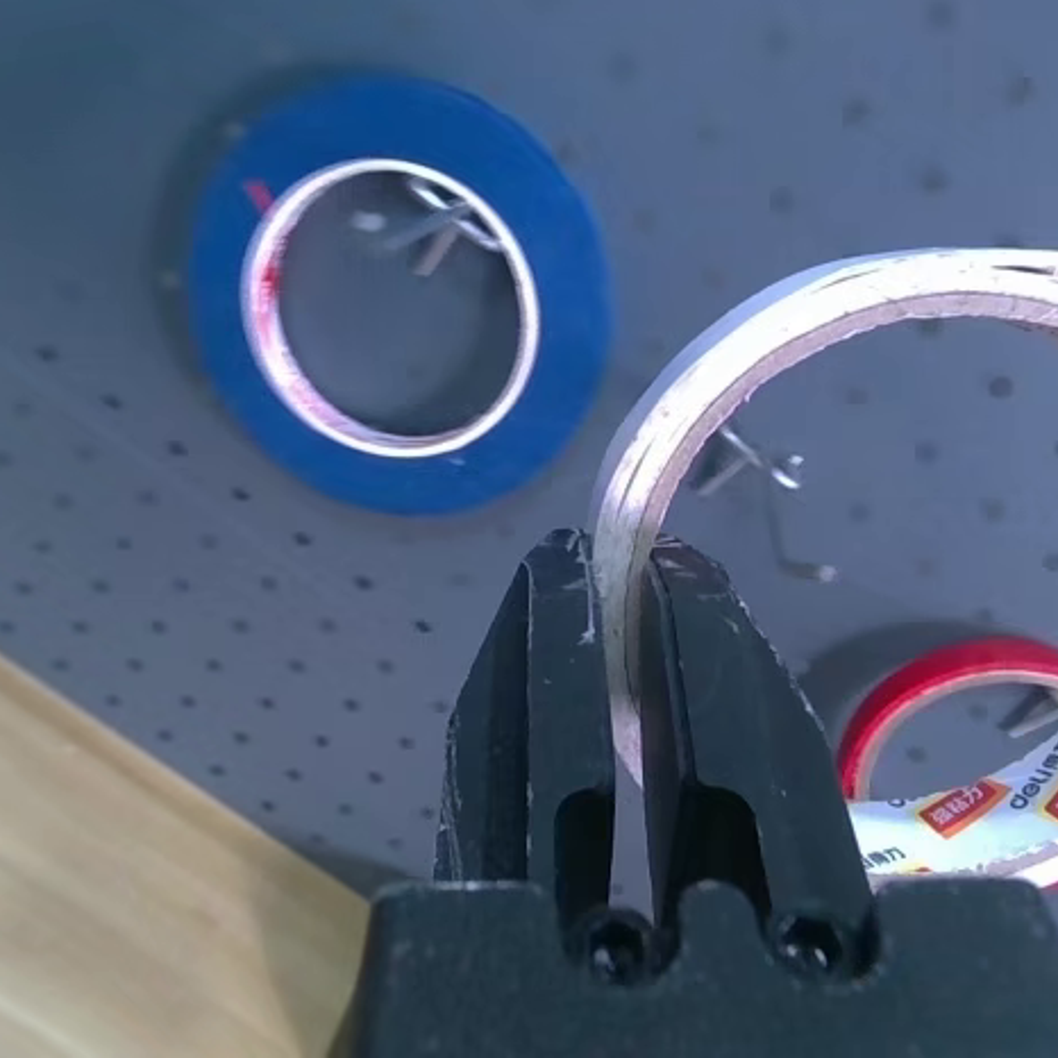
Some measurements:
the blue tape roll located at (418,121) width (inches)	4.6
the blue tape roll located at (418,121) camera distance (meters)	0.222
